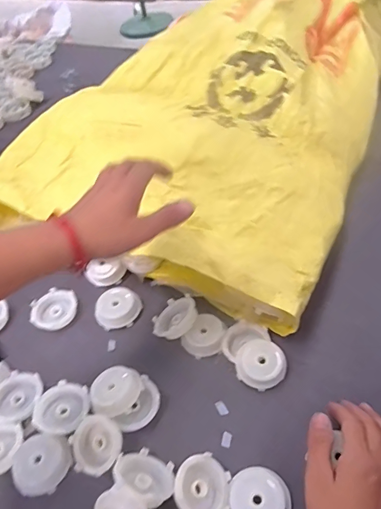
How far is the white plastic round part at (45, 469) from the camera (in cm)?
40.2
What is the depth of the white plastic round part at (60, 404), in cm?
43.3
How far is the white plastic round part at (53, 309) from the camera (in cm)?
52.3
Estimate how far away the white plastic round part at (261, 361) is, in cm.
43.9
